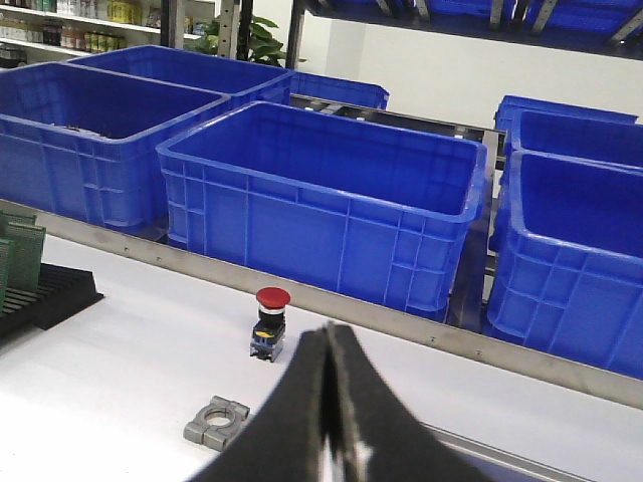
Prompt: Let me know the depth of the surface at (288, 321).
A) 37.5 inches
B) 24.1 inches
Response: B

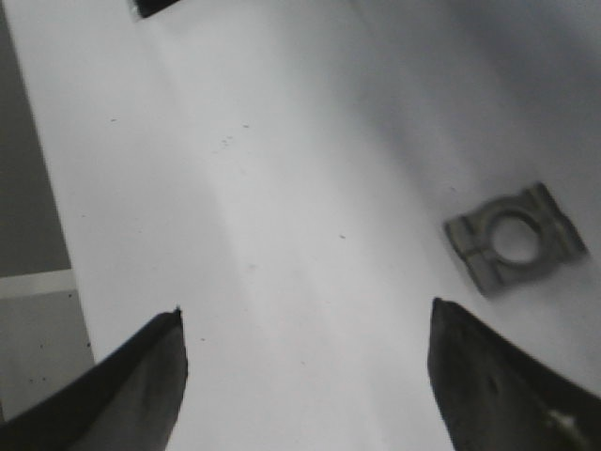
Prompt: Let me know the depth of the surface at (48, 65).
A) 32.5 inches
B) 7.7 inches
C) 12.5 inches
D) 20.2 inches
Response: C

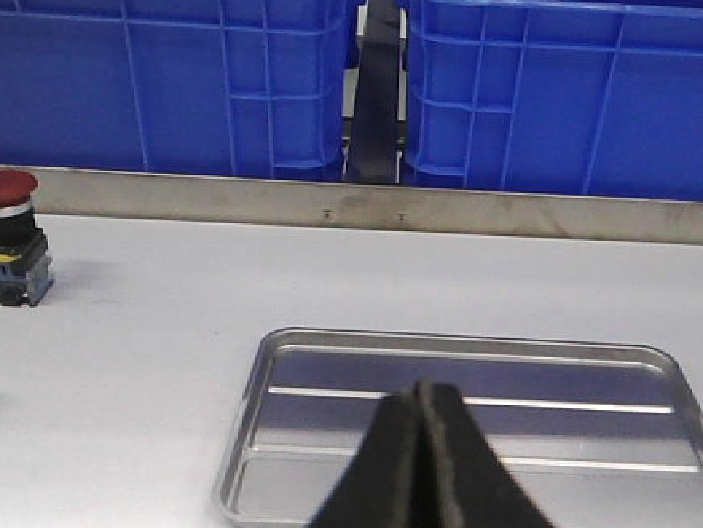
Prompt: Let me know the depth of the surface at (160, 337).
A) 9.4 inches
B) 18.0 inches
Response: B

